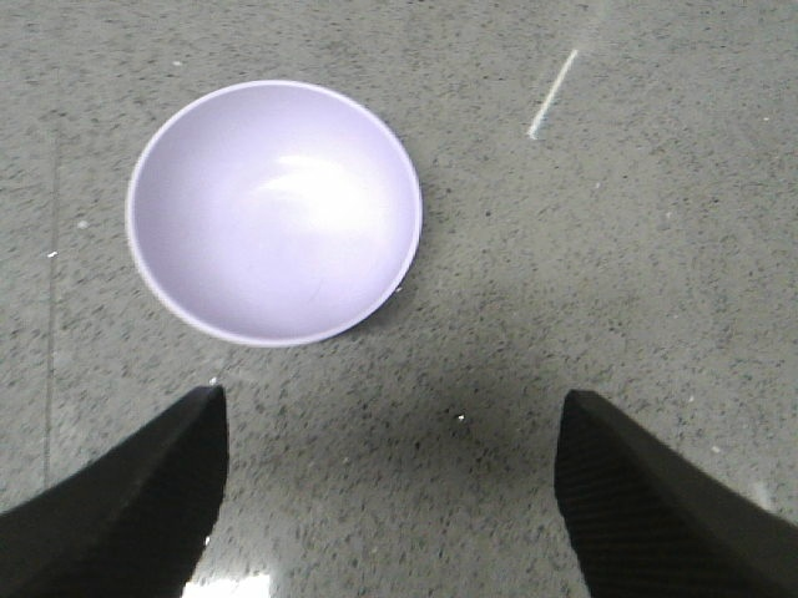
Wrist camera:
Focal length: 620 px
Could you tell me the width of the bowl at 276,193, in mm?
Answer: 132 millimetres
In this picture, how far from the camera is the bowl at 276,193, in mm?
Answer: 335 millimetres
